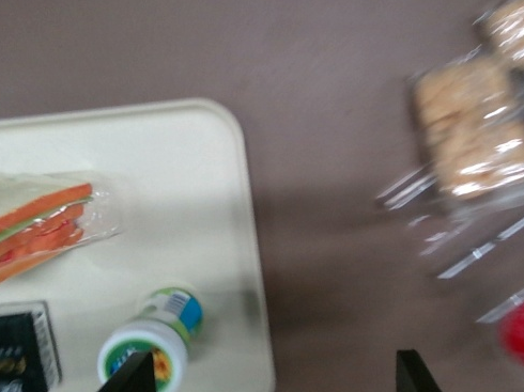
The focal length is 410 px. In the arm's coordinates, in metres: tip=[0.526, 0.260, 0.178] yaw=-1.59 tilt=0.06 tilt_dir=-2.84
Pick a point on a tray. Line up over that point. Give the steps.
Tray: at (172, 170)
Going straight down, the gripper lands at: (290, 238)
Error right in the image ≈ -0.089 m
Error up in the image ≈ 0.057 m
Image right, in the arm's axes = (cos(yaw), sin(yaw)) = (cos(-1.59), sin(-1.59)) = (-0.019, -1.000)
Image up, in the arm's axes = (-sin(yaw), cos(yaw)) = (1.000, -0.019)
Move = error right · image right + error up · image up = -0.089 · (-0.019, -1.000) + 0.057 · (1.000, -0.019) = (0.059, 0.088) m
New position = tip + move = (0.526, 0.260) + (0.059, 0.088) = (0.585, 0.348) m
Length of the move = √(0.059² + 0.088²) = 0.106 m
Lined up to begin with (within 0.02 m)? 0.106 ≥ 0.02, so no
